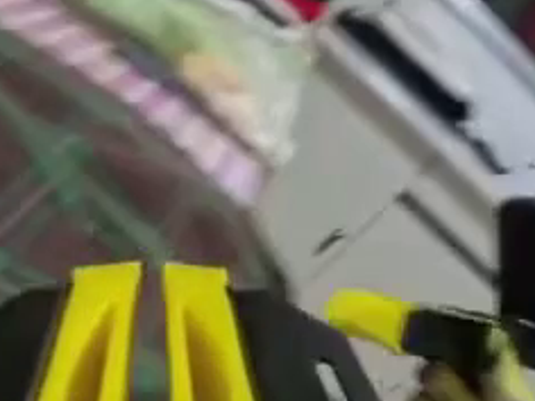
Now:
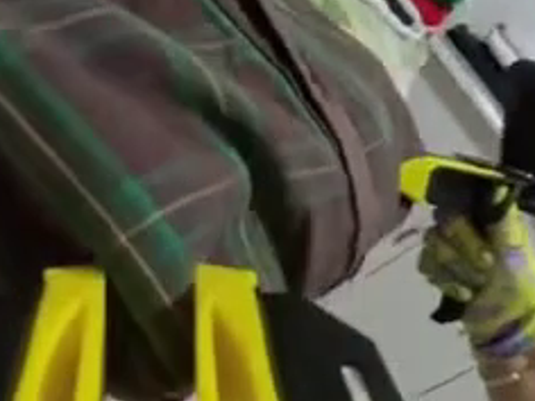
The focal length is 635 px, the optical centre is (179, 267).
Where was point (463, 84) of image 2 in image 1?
[358, 71]
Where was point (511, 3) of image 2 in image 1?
out of view
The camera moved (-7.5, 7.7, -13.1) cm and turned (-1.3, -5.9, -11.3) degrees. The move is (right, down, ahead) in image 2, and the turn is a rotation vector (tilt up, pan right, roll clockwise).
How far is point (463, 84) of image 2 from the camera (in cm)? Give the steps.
In image 1: (358, 71)
Lens distortion: too large to triangulate
Estimated depth ≈ 142.4 cm
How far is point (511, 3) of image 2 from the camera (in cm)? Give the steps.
In image 1: out of view, so can't triangulate
Estimated depth ≈ 160.8 cm
